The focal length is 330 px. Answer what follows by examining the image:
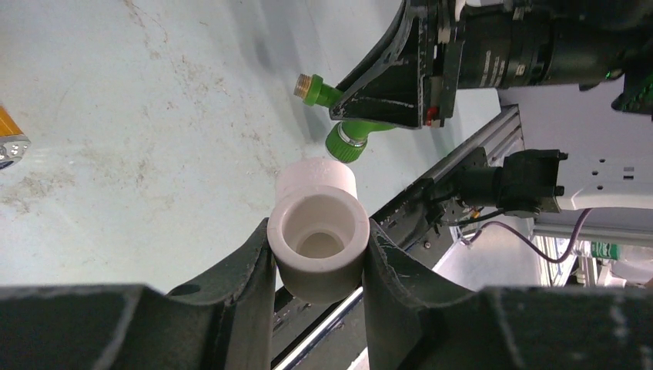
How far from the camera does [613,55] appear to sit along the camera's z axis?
20.9cm

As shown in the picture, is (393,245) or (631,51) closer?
(393,245)

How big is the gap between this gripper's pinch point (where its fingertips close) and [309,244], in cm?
1.9

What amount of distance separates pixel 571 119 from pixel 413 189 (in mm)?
443

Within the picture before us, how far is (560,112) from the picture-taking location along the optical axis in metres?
0.674

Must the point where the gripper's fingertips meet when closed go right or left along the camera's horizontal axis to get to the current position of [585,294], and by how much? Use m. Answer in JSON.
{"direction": "right", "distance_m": 0.029}

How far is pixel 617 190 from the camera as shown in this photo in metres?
0.381

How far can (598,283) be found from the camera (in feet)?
3.808

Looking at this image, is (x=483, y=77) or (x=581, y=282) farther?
(x=581, y=282)

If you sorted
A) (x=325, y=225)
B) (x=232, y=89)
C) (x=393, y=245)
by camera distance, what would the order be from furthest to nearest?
(x=232, y=89), (x=325, y=225), (x=393, y=245)

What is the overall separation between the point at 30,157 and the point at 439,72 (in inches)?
10.63

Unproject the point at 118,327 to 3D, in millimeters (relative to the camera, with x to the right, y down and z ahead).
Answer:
(-22, 15, 34)

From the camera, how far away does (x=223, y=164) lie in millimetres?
284

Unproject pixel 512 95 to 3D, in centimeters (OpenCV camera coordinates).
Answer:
(40.3, -19.7, 72.1)

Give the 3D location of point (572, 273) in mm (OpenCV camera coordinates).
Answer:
(874, 313, 1176)

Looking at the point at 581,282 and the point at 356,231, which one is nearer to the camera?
the point at 356,231

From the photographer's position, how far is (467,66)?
0.740 feet

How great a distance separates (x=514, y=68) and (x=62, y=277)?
0.328m

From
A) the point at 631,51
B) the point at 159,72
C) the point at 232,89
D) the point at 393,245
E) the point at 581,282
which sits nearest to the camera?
the point at 393,245

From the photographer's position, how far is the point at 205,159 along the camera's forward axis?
0.273 meters

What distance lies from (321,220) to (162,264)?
18.1 cm

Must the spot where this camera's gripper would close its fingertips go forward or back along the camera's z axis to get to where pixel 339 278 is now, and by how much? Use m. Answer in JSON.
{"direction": "back", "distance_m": 0.039}

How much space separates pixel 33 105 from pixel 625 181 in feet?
1.834

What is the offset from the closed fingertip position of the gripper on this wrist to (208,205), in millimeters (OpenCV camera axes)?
(-97, -2, 125)

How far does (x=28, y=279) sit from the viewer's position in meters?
0.201

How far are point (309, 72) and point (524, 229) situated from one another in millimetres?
661

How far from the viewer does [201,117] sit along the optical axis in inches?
10.64
